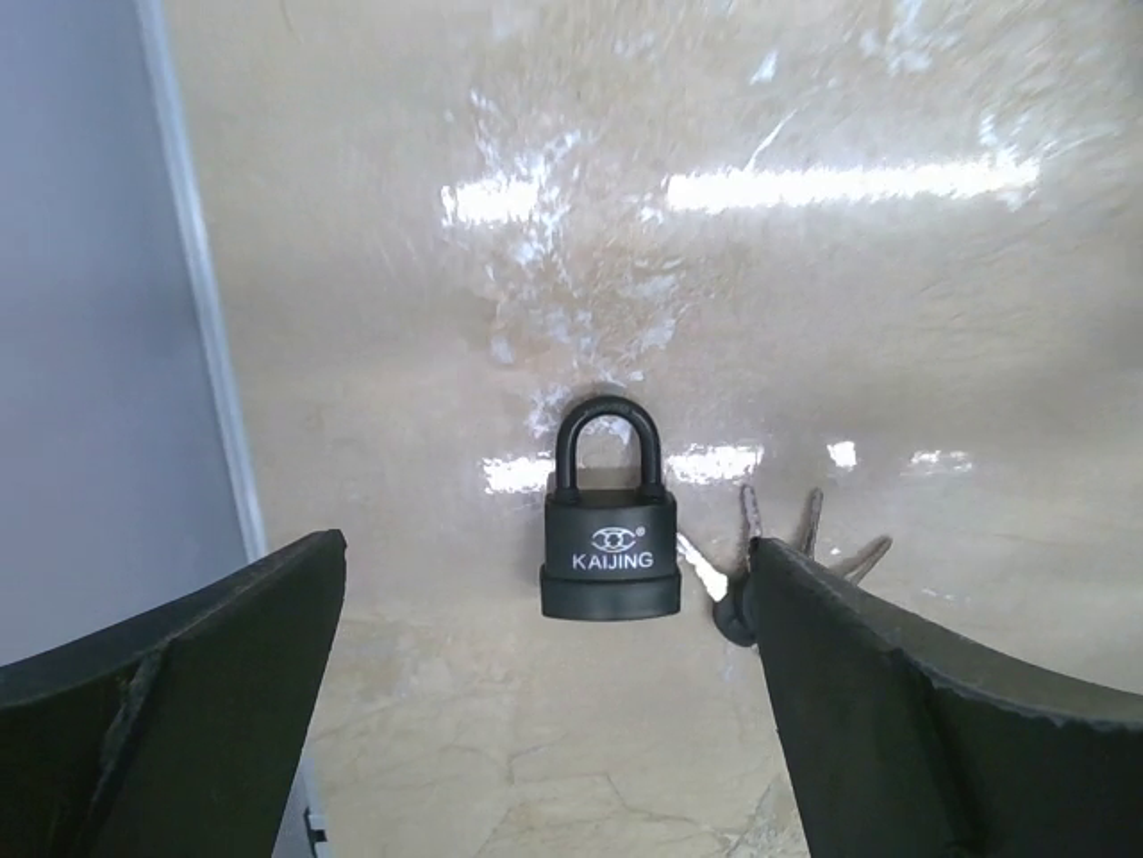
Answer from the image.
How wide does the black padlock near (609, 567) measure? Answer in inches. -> 2.0
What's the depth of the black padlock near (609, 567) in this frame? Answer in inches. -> 10.7
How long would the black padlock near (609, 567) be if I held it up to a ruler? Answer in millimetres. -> 88
